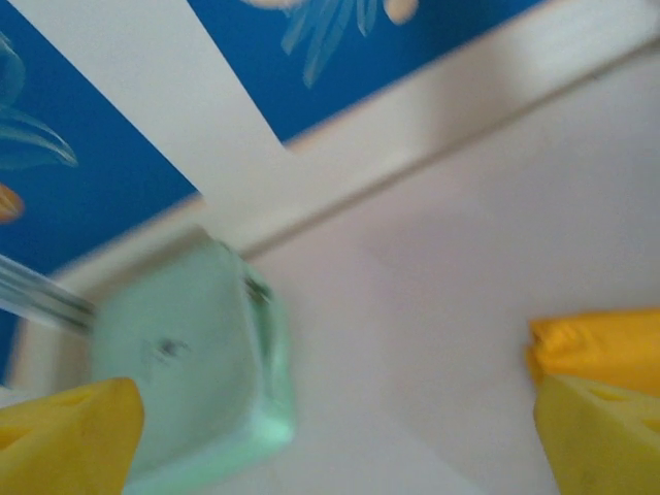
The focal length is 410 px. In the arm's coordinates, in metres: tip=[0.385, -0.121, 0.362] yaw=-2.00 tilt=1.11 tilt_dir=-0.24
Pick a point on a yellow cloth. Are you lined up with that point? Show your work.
Yellow cloth: at (608, 348)
Where the gripper would land if lowered vertically: below the picture
Offset right in the picture ≈ 0.141 m
Offset up in the picture ≈ 0.113 m
Picture right, in the arm's axes = (cos(yaw), sin(yaw)) = (cos(-2.00), sin(-2.00)) = (-0.416, -0.909)
Picture up, in the arm's axes = (-sin(yaw), cos(yaw)) = (0.909, -0.416)
Move = offset right × picture right + offset up × picture up = 0.141 × (-0.416, -0.909) + 0.113 × (0.909, -0.416) = (0.044, -0.175) m
New position = tip + move = (0.385, -0.121) + (0.044, -0.175) = (0.429, -0.296) m
Length of the move = √(0.044² + (-0.175)²) = 0.180 m
Lined up (within 0.02 m)? 0.180 ≥ 0.02, so no
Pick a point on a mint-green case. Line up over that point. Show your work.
Mint-green case: at (196, 330)
Where the gripper would land if lowered vertically: below the picture
Offset right in the picture ≈ -0.267 m
Offset up in the picture ≈ 0.167 m
Picture right, in the arm's axes = (cos(yaw), sin(yaw)) = (cos(-2.00), sin(-2.00)) = (-0.416, -0.909)
Picture up, in the arm's axes = (-sin(yaw), cos(yaw)) = (0.909, -0.416)
Move = offset right × picture right + offset up × picture up = -0.267 × (-0.416, -0.909) + 0.167 × (0.909, -0.416) = (0.263, 0.173) m
New position = tip + move = (0.385, -0.121) + (0.263, 0.173) = (0.648, 0.052) m
Length of the move = √(0.263² + 0.173²) = 0.315 m
Lined up already (within 0.02 m)? 0.315 ≥ 0.02, so no
